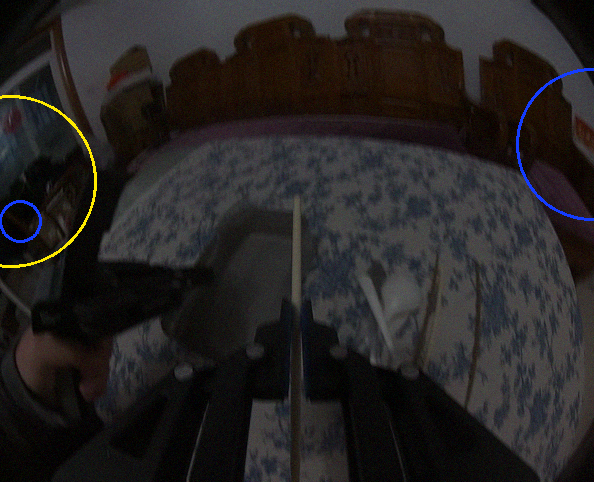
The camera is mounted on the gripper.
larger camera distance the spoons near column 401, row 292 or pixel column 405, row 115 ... pixel column 405, row 115
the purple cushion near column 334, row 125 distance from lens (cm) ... 93.7
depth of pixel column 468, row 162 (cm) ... 42.4
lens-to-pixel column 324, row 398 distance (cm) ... 6.7
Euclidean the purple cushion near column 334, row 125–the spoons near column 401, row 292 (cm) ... 94.2
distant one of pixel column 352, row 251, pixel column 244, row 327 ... pixel column 352, row 251
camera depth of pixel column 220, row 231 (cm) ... 30.5
